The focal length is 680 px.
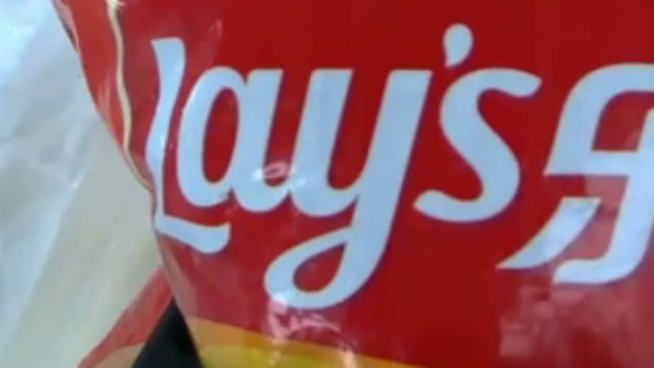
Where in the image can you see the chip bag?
(479,178)

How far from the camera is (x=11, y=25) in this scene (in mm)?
181

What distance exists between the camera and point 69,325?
0.835 feet

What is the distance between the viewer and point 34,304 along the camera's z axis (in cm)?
23.5

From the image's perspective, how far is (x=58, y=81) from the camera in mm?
205

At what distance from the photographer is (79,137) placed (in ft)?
0.747

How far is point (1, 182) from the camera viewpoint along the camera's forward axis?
0.680 feet
